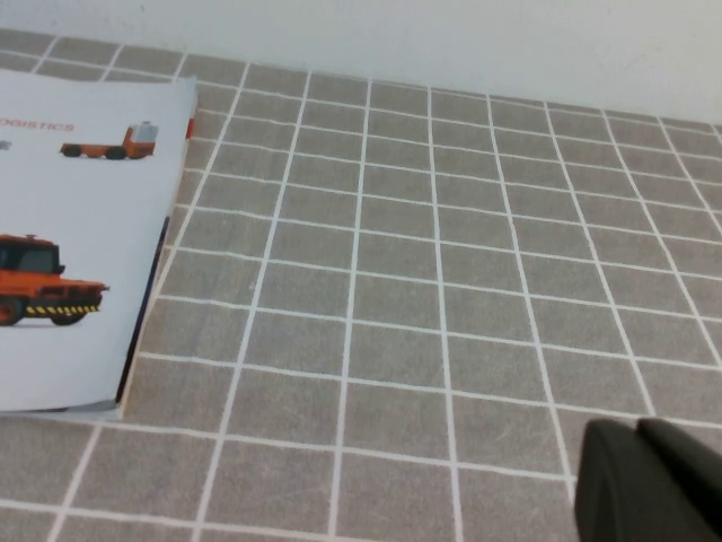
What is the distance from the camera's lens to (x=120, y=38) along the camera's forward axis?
0.55 metres

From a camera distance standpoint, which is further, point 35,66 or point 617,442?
point 35,66

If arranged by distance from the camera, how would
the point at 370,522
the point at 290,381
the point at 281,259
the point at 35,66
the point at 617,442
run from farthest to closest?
the point at 35,66
the point at 281,259
the point at 290,381
the point at 370,522
the point at 617,442

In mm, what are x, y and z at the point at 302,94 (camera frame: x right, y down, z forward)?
(-41, -151, 526)

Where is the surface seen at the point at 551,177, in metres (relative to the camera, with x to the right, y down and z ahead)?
(0.138, -0.078, 0.479)

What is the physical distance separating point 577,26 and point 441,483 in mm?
402

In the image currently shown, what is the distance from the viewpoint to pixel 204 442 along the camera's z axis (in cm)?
27.8

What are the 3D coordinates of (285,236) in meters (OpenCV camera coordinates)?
(-0.040, -0.030, 0.390)

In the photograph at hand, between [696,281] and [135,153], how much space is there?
0.35 m

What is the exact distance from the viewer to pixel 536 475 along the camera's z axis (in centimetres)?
28.7

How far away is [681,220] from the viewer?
1.500 ft

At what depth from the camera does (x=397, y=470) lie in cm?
28.0

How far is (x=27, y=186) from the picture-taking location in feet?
1.28

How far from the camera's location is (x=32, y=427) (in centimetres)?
27.4

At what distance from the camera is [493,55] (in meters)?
0.55

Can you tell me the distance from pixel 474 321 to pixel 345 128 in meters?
0.21

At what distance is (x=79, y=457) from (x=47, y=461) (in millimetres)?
11

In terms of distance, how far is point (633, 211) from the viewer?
1.504 ft

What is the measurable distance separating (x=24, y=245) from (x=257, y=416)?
162mm

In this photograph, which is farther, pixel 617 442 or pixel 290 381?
pixel 290 381

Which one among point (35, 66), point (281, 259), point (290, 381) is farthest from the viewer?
point (35, 66)

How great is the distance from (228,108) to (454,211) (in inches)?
7.33

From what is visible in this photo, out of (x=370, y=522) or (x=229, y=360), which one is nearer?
(x=370, y=522)
